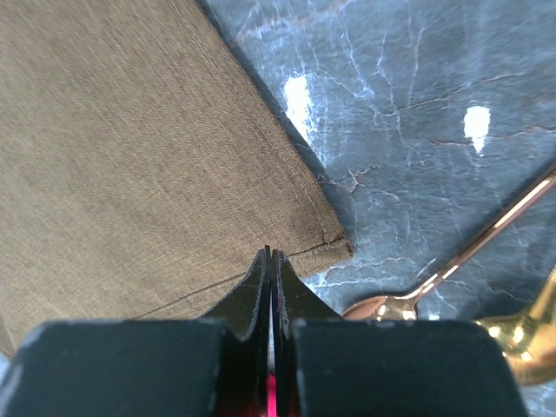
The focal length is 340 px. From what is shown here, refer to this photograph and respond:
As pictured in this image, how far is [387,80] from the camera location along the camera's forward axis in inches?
4.80

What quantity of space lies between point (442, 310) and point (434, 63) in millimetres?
109

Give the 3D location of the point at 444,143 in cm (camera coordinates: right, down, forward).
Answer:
(6.2, -2.4, 12.5)

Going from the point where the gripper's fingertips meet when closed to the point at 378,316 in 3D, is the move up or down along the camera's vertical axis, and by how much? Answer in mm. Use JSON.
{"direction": "down", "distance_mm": 32}

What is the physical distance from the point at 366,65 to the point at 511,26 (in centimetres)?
4.4

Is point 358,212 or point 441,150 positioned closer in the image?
point 441,150

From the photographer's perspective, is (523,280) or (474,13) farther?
(523,280)

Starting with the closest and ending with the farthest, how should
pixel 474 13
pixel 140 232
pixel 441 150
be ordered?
1. pixel 474 13
2. pixel 441 150
3. pixel 140 232

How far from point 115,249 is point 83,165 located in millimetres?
61

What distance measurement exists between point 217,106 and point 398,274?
4.44 inches

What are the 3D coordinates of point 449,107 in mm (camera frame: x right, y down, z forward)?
(61, -36, 118)

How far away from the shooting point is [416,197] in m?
0.138

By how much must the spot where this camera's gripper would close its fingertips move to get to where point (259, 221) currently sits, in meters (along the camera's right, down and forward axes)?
(-0.007, -0.014, 0.025)

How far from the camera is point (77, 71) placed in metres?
0.173

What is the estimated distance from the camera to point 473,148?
12.2 cm

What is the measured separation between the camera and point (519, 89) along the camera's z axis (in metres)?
0.109

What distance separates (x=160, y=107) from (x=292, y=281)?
11.1 centimetres

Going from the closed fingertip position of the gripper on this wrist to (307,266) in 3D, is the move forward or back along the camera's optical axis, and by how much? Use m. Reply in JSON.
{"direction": "forward", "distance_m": 0.025}

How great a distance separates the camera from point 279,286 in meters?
0.101

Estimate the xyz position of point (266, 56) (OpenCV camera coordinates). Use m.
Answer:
(-0.004, -0.061, 0.134)

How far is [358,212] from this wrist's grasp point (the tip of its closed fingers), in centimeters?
4.3

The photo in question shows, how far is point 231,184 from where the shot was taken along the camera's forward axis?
16.9 centimetres

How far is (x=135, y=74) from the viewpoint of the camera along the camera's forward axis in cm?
16.0

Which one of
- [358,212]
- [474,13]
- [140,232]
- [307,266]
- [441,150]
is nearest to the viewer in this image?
[474,13]

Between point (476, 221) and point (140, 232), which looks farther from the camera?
point (140, 232)

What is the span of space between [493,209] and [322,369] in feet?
0.414

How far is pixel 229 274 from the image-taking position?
0.200 metres
